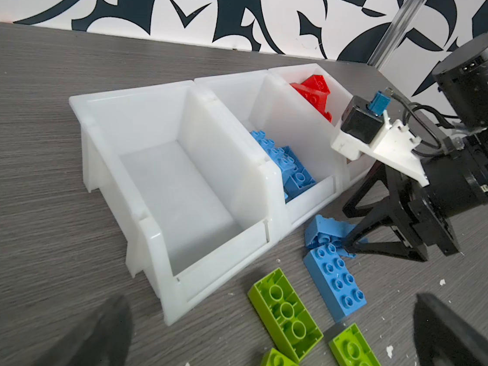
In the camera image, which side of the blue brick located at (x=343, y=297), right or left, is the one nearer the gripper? Left
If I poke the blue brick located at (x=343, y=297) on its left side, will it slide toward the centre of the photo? No
